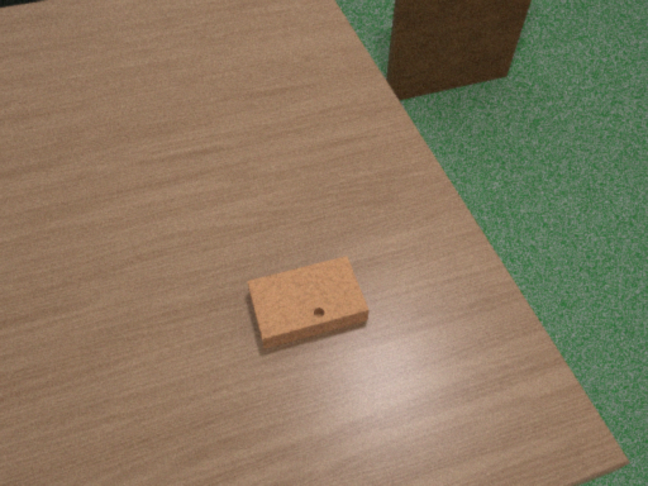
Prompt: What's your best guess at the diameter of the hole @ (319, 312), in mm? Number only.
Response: 10

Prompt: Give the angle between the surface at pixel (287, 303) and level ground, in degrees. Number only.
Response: 0

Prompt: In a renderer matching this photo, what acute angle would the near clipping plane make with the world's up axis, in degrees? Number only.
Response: 54

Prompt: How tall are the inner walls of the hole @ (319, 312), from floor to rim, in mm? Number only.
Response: 8

